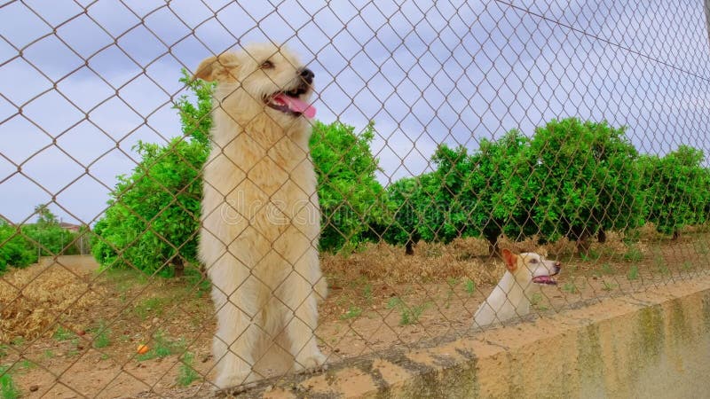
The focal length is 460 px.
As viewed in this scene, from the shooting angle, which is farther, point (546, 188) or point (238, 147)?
point (546, 188)

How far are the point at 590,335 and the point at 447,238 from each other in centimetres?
835

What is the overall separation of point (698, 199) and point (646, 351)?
860 centimetres

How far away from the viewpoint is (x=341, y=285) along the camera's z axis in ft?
25.3

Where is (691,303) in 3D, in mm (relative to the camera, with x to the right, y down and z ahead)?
(2390, 740, 3240)

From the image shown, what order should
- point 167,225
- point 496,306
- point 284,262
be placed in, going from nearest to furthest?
point 284,262 → point 496,306 → point 167,225

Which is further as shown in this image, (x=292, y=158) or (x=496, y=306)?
(x=496, y=306)

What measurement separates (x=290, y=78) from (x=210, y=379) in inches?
87.8

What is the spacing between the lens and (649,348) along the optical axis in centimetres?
290

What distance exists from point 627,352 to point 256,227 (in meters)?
2.35

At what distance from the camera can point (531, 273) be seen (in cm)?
439

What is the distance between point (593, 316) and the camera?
2.74 metres

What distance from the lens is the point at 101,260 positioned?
8.24 meters

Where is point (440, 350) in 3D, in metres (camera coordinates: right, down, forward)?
(0.41, 0.73, 2.21)

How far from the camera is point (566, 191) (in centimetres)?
780

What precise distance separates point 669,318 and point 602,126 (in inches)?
238

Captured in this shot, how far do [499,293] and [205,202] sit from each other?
2847mm

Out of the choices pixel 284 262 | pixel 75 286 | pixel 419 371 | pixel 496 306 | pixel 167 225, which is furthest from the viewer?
pixel 75 286

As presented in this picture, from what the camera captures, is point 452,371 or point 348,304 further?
point 348,304

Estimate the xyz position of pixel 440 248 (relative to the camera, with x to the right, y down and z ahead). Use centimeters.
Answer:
(199, 114, 1059)

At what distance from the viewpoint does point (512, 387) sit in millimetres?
2250

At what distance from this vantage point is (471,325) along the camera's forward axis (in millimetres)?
3754

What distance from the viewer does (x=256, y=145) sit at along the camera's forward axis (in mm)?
2312
